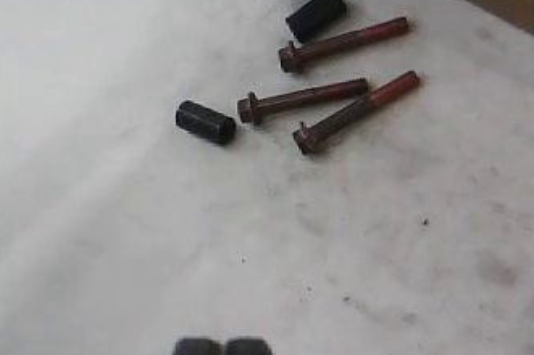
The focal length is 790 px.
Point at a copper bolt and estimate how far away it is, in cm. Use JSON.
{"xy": [294, 57], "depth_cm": 44.9}
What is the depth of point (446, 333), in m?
0.370
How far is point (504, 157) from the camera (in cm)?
39.1
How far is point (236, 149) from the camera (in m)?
0.457
